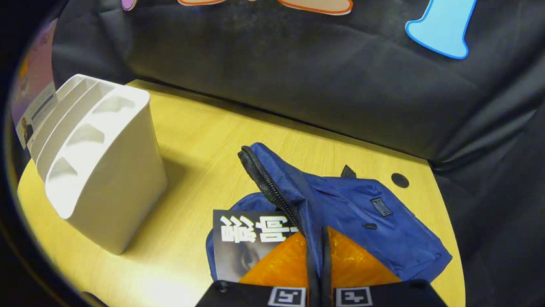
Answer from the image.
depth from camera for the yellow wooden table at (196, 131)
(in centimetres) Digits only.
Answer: 48.7
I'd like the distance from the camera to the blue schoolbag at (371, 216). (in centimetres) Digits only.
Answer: 33.9
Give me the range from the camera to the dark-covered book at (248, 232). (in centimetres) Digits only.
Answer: 27.3
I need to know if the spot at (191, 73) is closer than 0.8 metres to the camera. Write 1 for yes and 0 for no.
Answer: 1
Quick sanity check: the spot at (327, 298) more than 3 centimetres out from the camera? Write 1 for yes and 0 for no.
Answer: 1
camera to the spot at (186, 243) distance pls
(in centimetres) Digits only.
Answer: 27.6
